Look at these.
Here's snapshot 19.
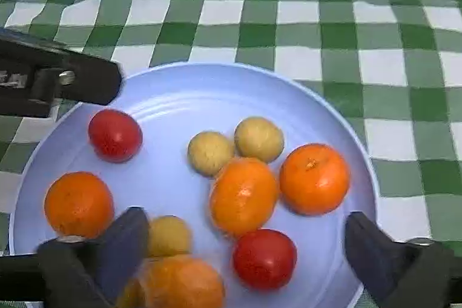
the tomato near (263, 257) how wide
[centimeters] 3.1cm
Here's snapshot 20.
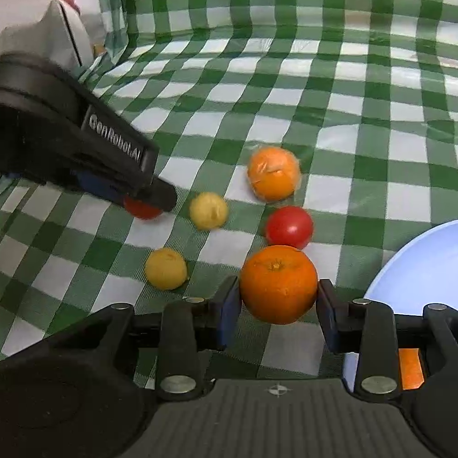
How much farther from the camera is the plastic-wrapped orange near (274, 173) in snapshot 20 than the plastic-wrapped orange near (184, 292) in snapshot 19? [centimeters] 4.7cm
